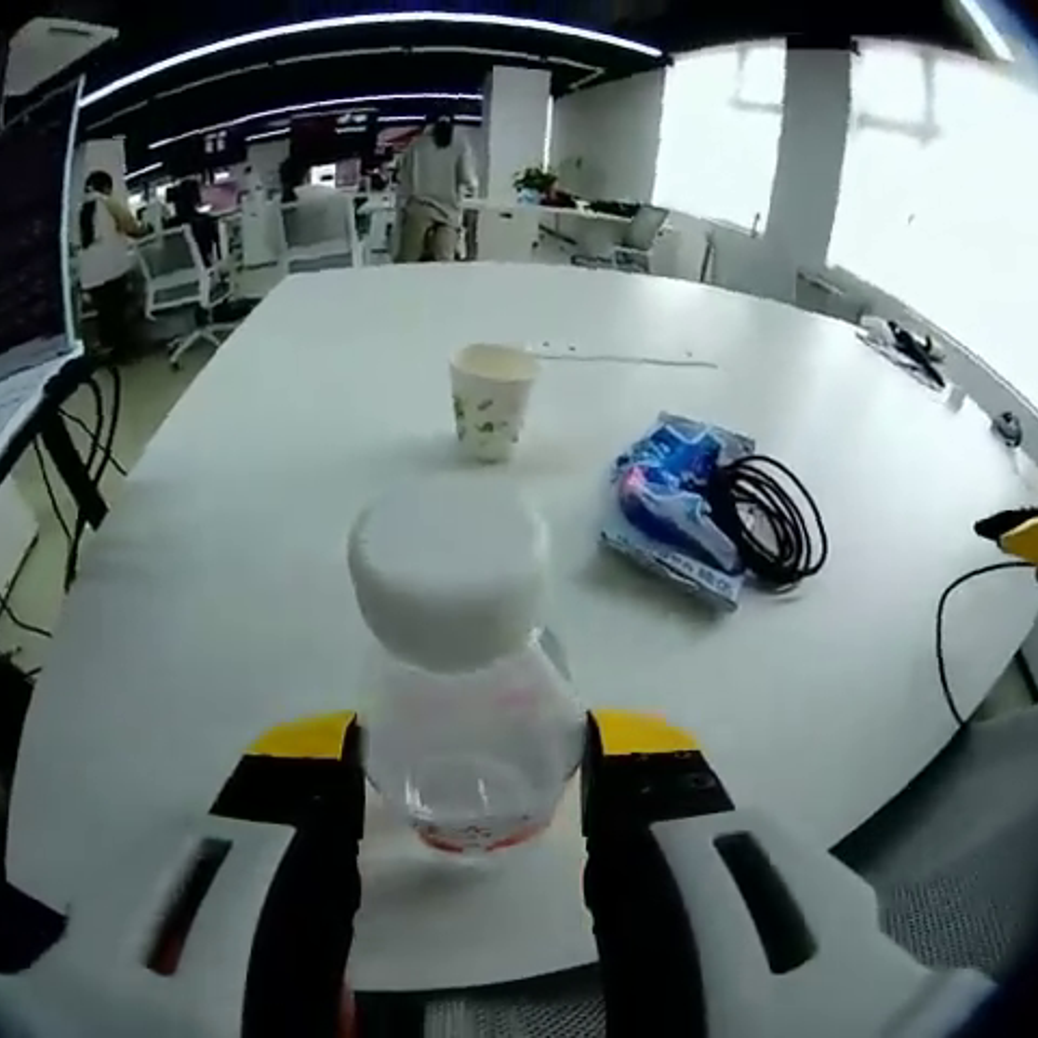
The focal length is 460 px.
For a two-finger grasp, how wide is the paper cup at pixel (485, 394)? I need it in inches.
2.2 in

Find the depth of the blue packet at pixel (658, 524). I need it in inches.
11.8 in

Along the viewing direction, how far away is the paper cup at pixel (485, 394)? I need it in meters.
0.329 m

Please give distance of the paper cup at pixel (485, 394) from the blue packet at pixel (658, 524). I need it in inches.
6.1 in

